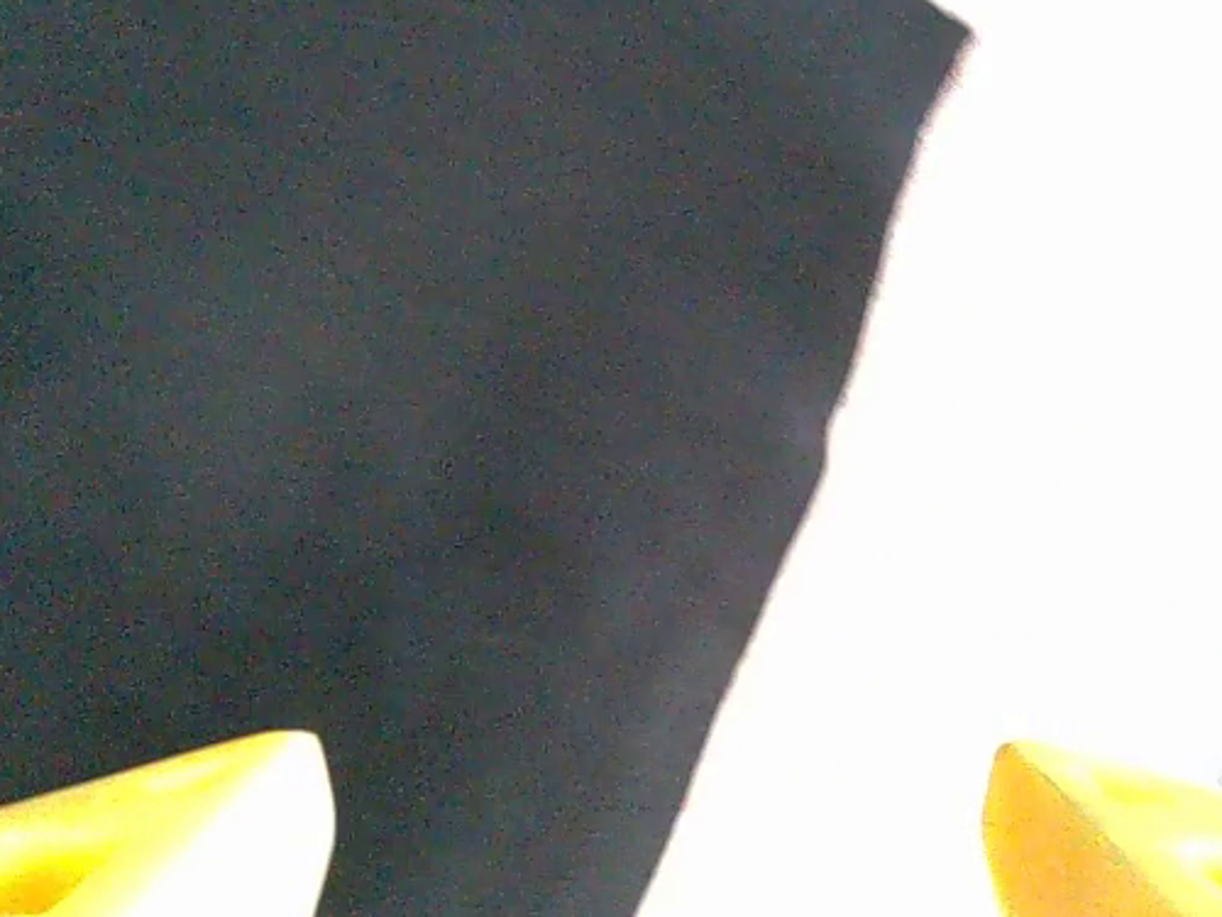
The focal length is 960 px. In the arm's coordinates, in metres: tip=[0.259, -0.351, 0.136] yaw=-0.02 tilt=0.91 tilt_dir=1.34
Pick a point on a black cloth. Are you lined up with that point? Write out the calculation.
Black cloth: pixel (372, 238)
Going straight down, the gripper lands at: (512, 824)
Gap right in the image: about -0.044 m
Gap up in the image: about 0.139 m
Image right, in the arm's axes = (cos(yaw), sin(yaw)) = (cos(-0.02), sin(-0.02)) = (1.000, -0.020)
Image up, in the arm's axes = (-sin(yaw), cos(yaw)) = (0.020, 1.000)
Move = gap right * image right + gap up * image up = -0.044 * (1.000, -0.020) + 0.139 * (0.020, 1.000) = (-0.041, 0.140) m
Target = tip + move = (0.259, -0.351) + (-0.041, 0.140) = (0.218, -0.211) m
Length of the move = sqrt((-0.041)^2 + 0.140^2) = 0.146 m
Lined up (within 0.02 m)? 0.146 >= 0.02, so no
